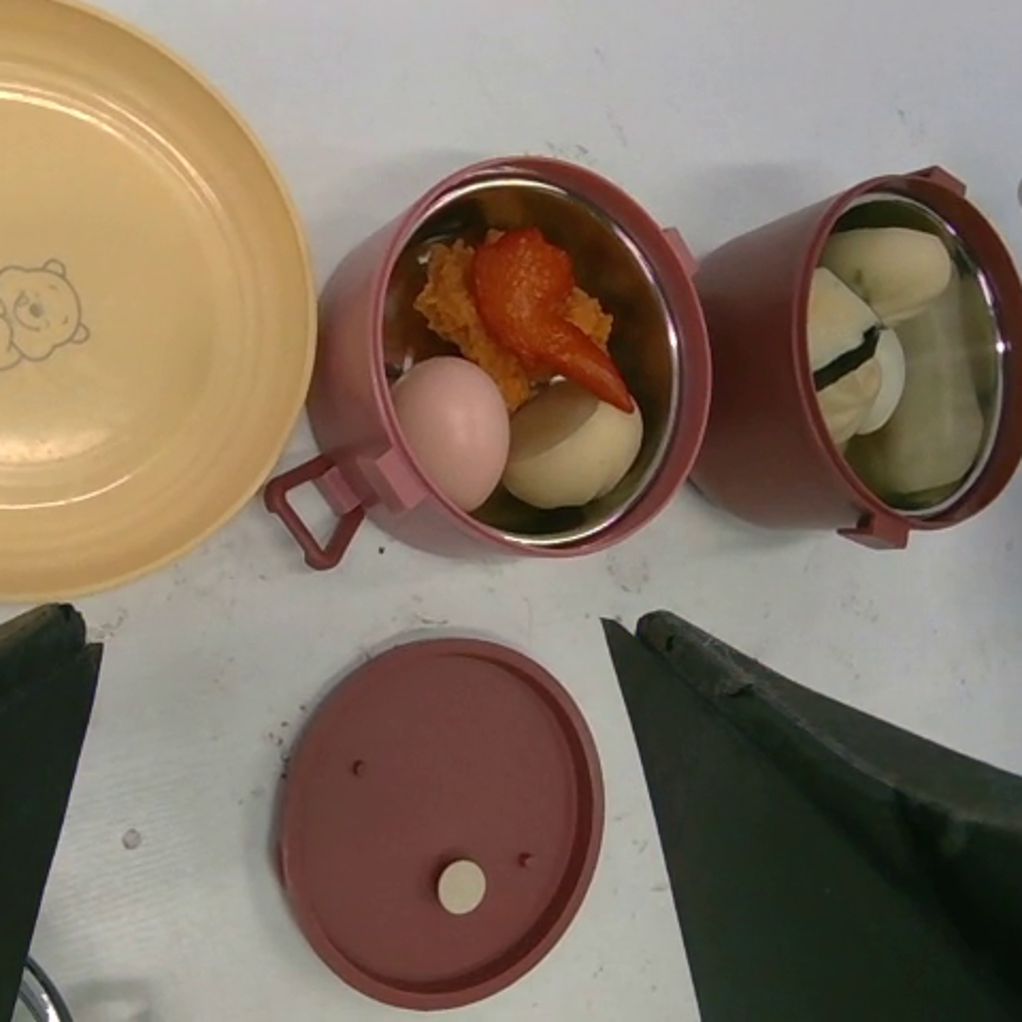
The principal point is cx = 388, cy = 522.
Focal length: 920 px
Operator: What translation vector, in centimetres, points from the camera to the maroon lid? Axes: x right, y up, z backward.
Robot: [2.2, -10.0, -37.6]
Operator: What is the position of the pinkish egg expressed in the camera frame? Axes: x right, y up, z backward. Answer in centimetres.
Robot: [2.2, 4.7, -33.7]
